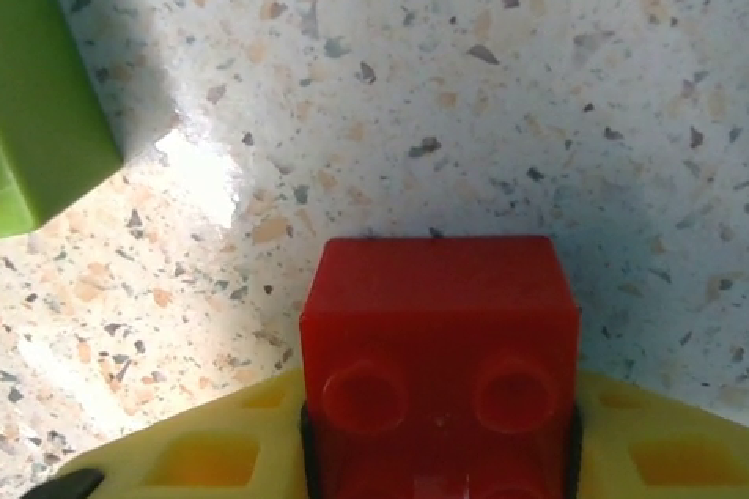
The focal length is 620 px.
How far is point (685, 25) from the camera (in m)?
0.076
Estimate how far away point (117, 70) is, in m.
0.077
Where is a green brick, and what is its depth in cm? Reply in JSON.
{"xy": [19, 139], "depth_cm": 6.3}
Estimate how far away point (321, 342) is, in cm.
7.0
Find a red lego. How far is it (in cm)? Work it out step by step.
Location: (439, 343)
Edges: (307, 388), (573, 388)
Span in pixels = 573 - 307 = 266 px
Actual span: about 3.1 cm
Depth = focal length * actual span / span in pixels = 620 * 3.1 / 266 = 7.2 cm
